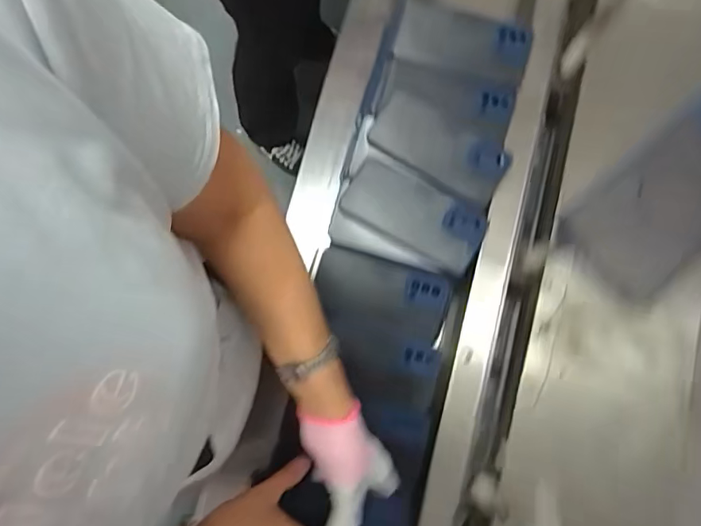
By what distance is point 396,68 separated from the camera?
1.964 ft

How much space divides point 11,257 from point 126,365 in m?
0.066

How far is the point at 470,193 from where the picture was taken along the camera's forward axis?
568 mm

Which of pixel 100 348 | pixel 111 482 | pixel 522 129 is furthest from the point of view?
pixel 522 129

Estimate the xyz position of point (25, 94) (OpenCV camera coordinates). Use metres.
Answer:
(-0.108, -0.056, 0.167)

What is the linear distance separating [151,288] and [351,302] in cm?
36.7

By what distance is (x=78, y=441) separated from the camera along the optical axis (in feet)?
0.673

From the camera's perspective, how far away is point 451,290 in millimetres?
572

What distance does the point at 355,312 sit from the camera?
0.577 m

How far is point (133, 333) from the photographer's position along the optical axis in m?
0.214

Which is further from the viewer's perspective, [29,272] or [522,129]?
[522,129]

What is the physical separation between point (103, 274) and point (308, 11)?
1.148m

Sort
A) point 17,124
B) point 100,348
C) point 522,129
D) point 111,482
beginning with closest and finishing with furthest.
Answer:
point 17,124 → point 100,348 → point 111,482 → point 522,129

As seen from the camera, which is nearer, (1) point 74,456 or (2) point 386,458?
(1) point 74,456

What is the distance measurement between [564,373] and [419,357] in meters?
0.182

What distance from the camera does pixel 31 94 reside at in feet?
0.551

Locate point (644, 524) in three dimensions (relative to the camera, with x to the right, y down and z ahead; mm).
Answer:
(316, 281, 537)

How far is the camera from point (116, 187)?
0.210 m

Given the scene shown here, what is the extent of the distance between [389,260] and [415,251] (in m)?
0.031

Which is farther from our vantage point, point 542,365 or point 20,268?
point 542,365

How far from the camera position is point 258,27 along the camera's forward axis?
3.953ft

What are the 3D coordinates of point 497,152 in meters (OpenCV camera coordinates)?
(0.169, -0.127, 0.574)

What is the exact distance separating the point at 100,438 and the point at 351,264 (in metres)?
0.386
